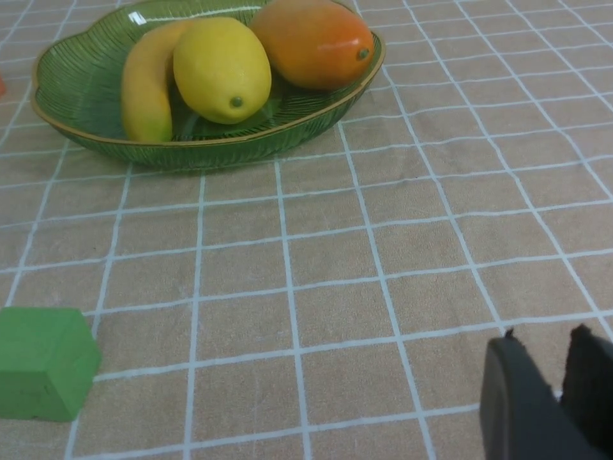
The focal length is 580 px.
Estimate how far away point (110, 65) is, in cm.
47.0
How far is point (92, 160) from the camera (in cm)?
39.7
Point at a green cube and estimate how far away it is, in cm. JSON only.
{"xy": [34, 363], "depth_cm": 22.9}
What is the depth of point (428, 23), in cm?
54.0
